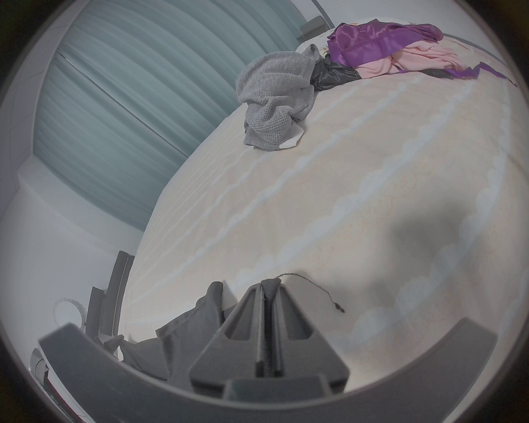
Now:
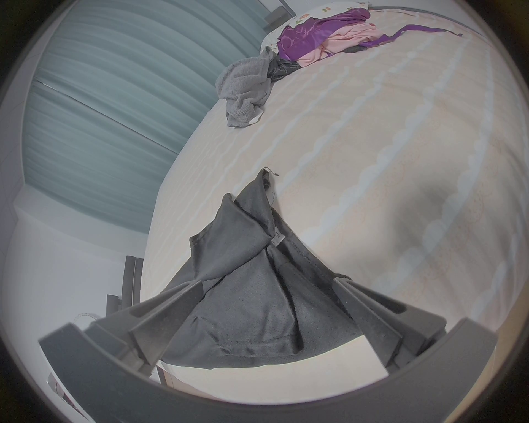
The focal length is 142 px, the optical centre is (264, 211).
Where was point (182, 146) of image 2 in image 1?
[193, 150]
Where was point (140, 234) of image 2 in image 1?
[137, 231]
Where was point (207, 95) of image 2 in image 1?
[227, 99]
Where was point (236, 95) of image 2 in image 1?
[265, 98]
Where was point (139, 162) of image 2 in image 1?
[147, 158]
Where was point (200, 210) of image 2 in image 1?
[187, 269]
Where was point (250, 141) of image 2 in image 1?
[280, 184]
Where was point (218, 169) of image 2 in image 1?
[220, 211]
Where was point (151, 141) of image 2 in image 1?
[161, 139]
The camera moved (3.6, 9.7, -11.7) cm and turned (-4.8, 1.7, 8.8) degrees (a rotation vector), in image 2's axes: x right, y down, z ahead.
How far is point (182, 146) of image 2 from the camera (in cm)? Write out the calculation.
In image 1: (193, 150)
Lens distortion: too large to triangulate
Depth by eye ≈ 133.0 cm
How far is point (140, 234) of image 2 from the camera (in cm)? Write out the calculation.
In image 1: (137, 231)
Lens distortion: too large to triangulate
Depth by eye ≈ 206.0 cm
